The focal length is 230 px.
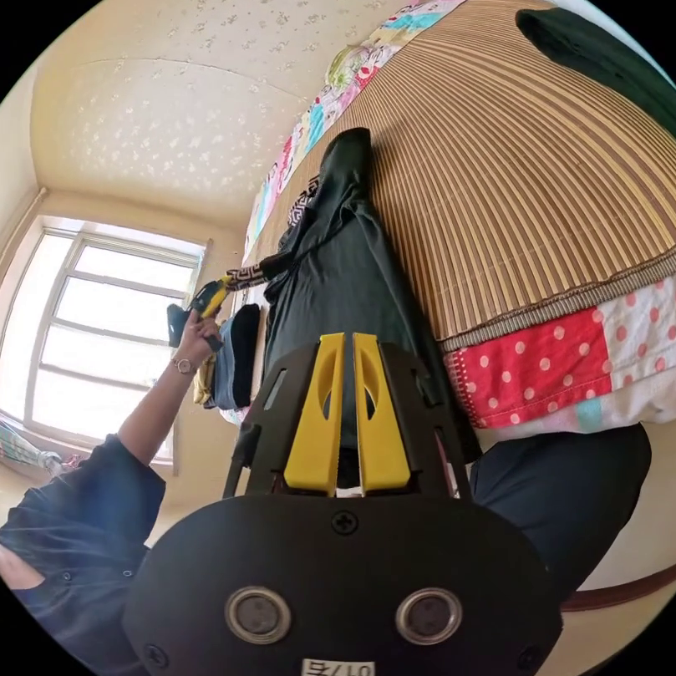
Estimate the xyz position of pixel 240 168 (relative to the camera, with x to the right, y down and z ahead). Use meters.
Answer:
(-0.727, -1.245, 1.382)

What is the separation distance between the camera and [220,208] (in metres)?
1.72

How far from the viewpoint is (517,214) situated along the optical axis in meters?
0.13

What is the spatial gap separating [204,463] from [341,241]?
1769 mm

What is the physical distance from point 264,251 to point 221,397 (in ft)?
1.88

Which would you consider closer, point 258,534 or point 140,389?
point 258,534

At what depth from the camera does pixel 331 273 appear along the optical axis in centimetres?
35.9

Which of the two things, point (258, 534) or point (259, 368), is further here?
point (259, 368)

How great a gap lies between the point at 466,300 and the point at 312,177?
0.62 m

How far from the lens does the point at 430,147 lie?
0.22 meters

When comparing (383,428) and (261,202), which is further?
(261,202)

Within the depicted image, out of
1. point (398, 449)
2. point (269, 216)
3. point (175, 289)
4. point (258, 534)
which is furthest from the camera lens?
point (175, 289)

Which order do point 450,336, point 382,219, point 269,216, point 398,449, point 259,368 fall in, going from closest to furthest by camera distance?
point 398,449 < point 450,336 < point 382,219 < point 259,368 < point 269,216

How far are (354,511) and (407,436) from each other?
31 mm

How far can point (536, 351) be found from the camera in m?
0.12

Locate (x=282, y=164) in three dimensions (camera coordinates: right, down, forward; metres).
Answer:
(-0.342, -1.040, 1.164)

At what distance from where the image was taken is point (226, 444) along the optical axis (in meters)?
1.52

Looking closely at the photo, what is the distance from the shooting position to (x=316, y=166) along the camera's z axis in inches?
23.16

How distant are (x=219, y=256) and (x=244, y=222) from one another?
393 millimetres

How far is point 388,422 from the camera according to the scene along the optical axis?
0.241ft

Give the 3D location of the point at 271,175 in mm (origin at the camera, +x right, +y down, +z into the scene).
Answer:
(-463, -1104, 1350)

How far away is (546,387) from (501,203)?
145 millimetres

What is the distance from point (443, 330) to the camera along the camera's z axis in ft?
0.58
